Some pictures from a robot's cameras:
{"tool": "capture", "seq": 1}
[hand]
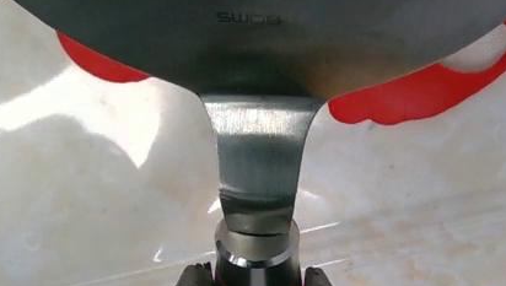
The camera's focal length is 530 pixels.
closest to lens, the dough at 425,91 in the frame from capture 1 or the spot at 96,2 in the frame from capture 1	The spot at 96,2 in the frame from capture 1.
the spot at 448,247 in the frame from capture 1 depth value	30 centimeters.
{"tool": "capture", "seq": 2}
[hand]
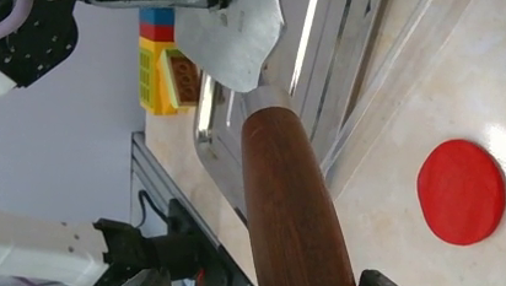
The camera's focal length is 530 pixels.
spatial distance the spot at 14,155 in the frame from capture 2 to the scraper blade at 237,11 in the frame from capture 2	75 centimeters.
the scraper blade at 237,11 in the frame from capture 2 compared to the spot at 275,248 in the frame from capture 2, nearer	The spot at 275,248 in the frame from capture 2.
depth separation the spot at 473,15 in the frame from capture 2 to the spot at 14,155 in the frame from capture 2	56 centimeters.
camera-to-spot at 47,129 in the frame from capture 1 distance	29 centimeters.
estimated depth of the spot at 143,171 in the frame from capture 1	29 centimeters.
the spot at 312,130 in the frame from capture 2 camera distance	46 centimeters.
